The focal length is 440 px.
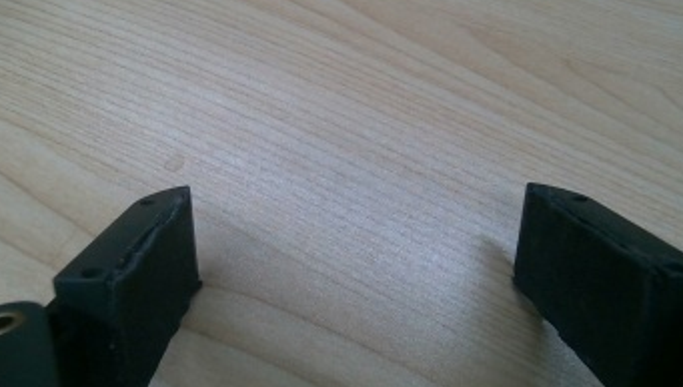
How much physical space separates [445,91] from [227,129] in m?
0.065

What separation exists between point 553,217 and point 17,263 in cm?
11.8

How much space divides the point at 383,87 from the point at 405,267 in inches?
2.20

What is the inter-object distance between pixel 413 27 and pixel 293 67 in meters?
0.043

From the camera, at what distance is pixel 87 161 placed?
0.115m

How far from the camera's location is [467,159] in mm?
120

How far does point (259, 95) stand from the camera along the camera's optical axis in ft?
0.419

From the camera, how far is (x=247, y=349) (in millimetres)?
95

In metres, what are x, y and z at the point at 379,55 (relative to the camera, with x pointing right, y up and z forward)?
(0.012, 0.044, 0.137)

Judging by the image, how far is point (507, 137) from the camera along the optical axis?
0.408 ft

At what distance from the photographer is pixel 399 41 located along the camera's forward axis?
0.140m

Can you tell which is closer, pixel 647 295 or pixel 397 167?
pixel 647 295

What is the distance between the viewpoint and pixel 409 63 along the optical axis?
0.136m

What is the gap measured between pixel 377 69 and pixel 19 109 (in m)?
0.108

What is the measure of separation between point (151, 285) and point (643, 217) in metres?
0.117

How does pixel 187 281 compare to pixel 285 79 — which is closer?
pixel 187 281

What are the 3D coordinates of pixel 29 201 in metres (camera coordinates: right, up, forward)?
(-0.081, -0.002, 0.108)

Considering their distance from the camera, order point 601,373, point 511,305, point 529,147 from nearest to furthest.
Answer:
point 601,373 < point 511,305 < point 529,147

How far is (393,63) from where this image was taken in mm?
136

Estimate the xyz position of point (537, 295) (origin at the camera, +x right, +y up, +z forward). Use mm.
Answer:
(39, -20, 90)

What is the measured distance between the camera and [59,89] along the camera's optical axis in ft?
0.412

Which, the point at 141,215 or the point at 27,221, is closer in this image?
the point at 141,215

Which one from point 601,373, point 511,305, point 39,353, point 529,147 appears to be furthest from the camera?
point 529,147
